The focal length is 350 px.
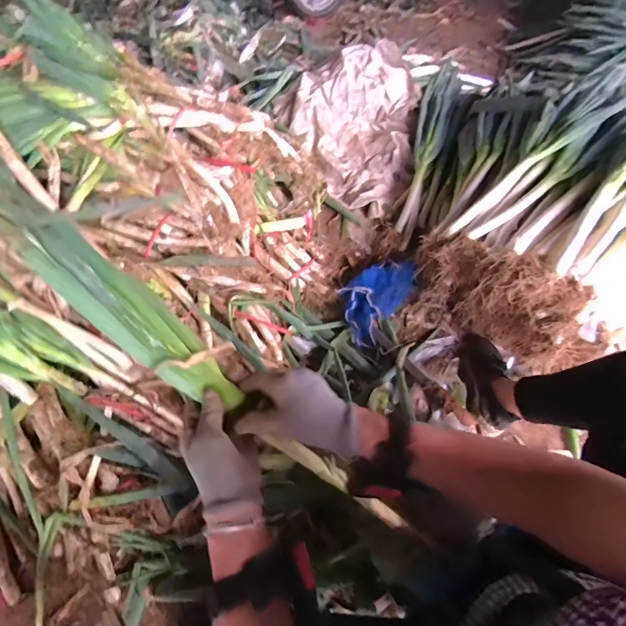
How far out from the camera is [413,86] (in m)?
1.39

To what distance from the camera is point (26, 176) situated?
719 mm

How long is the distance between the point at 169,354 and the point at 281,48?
1820 mm

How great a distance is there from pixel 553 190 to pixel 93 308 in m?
1.02

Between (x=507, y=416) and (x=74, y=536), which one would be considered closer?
(x=74, y=536)

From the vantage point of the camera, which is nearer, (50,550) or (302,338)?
(50,550)

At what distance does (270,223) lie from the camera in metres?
0.96

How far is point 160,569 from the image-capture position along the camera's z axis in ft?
2.12

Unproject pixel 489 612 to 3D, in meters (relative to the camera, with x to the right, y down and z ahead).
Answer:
(0.176, 0.299, 0.352)

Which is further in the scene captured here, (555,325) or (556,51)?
(556,51)

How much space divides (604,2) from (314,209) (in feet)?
4.81

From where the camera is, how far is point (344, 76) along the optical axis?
1308 mm

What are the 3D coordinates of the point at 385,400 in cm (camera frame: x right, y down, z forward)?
(16.0, 19.4, 78.0)

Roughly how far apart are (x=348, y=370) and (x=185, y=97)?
29.40 inches

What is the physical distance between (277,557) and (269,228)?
0.78 metres

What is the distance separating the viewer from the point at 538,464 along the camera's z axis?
0.989 ft

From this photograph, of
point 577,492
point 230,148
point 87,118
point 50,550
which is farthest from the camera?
point 230,148

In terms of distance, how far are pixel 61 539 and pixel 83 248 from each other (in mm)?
554

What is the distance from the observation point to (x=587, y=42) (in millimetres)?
1493

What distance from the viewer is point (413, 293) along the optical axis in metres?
1.01

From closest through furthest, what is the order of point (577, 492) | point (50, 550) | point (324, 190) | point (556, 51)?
point (577, 492)
point (50, 550)
point (324, 190)
point (556, 51)

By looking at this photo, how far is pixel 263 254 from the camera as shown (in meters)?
0.95

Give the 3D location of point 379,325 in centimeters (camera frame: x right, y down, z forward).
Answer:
(17.7, 3.5, 94.0)
